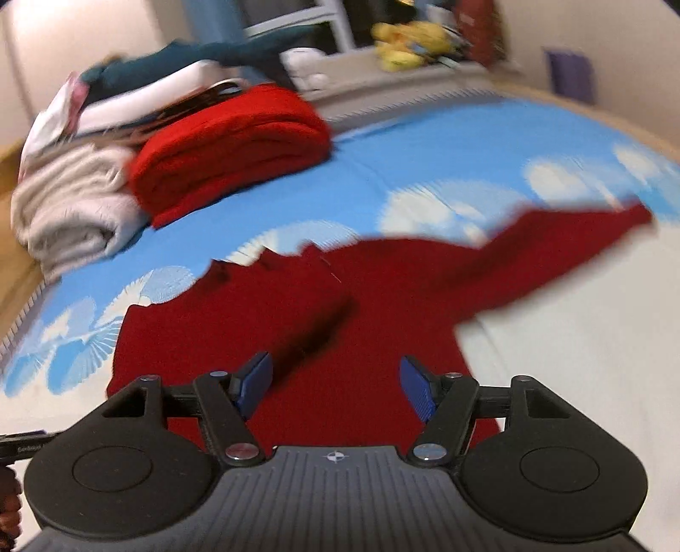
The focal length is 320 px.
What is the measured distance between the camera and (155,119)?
0.722 meters

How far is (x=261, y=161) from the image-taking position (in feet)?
2.545

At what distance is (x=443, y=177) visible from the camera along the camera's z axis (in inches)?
22.60

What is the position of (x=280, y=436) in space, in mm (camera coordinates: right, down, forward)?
(-52, 139, 265)

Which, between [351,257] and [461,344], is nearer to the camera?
[461,344]

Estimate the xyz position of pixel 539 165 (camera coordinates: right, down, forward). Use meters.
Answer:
(0.423, -0.249, 0.532)

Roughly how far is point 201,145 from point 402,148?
511mm

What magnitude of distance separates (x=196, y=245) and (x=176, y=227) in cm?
19.5

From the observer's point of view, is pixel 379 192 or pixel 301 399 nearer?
pixel 301 399

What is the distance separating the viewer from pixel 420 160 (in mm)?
665

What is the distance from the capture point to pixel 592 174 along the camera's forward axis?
46.1 centimetres

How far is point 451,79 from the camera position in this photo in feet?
3.614

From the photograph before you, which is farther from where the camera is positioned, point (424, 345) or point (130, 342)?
point (130, 342)

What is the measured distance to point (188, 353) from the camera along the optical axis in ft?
1.198

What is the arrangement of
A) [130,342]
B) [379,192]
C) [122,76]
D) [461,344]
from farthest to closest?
[122,76]
[379,192]
[130,342]
[461,344]

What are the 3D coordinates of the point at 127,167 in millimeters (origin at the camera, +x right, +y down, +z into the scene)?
(-621, -346, 745)

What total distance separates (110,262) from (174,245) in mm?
294

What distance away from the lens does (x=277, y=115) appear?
0.694 meters

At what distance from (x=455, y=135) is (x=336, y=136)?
38.4cm

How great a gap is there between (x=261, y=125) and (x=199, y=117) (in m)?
0.178

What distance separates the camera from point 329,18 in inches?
59.39

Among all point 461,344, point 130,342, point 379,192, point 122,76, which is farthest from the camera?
point 122,76

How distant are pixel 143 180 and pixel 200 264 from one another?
37.8cm
